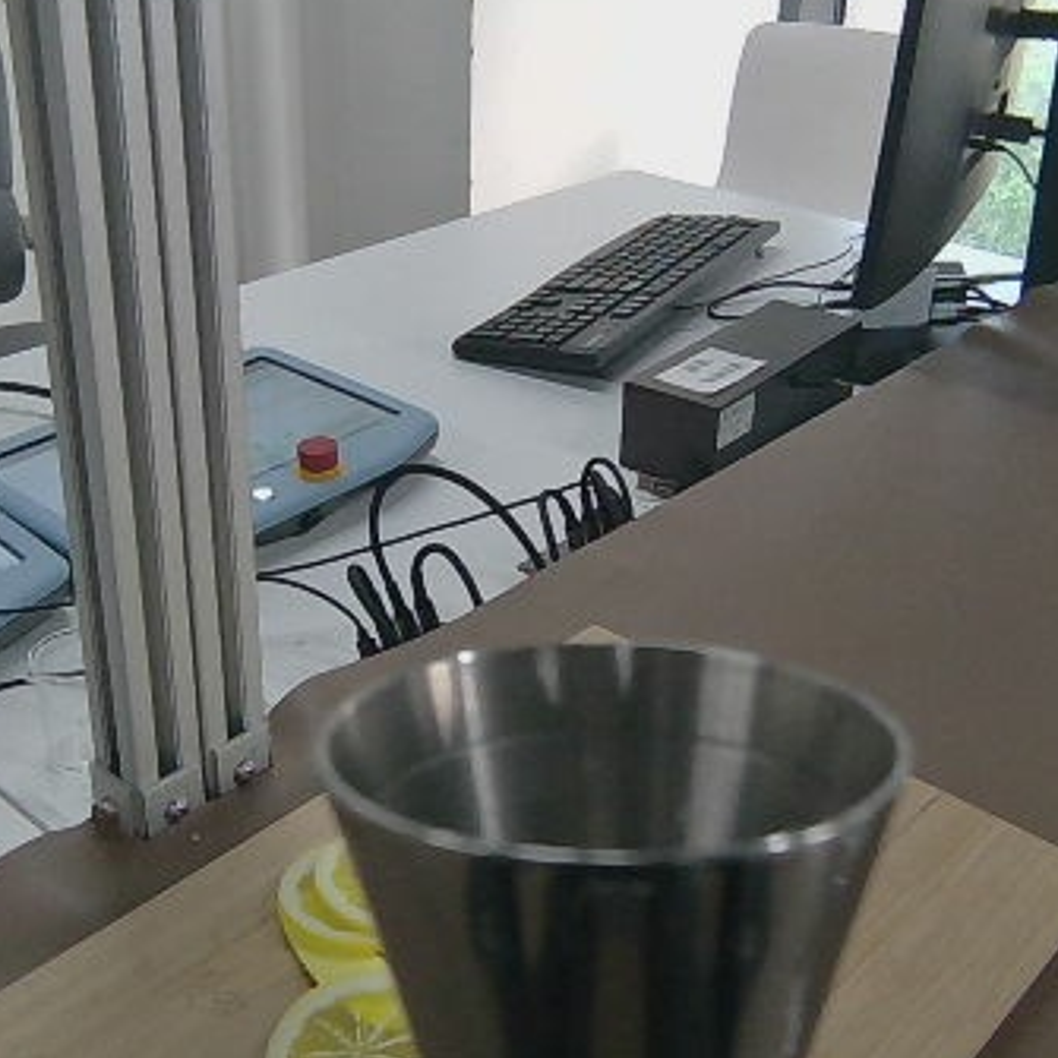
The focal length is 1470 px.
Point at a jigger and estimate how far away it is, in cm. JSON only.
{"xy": [525, 791], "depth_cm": 24.5}
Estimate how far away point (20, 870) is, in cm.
54.7
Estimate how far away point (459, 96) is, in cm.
246.4
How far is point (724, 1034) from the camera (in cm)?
19.3
